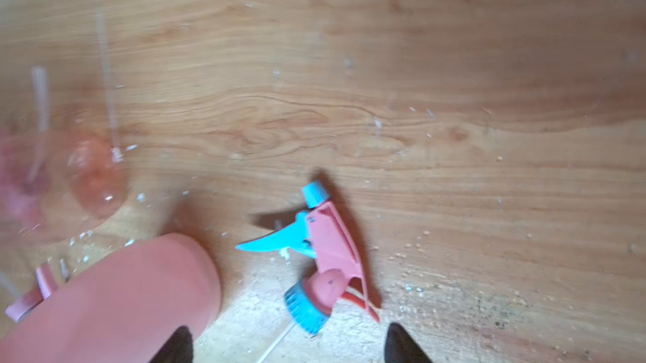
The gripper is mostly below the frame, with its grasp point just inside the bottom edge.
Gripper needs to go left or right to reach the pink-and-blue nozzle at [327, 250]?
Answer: Right
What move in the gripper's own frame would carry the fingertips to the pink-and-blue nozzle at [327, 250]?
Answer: 23 millimeters to the right, then 48 millimeters down, then 95 millimeters forward
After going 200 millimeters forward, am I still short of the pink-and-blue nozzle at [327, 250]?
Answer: No
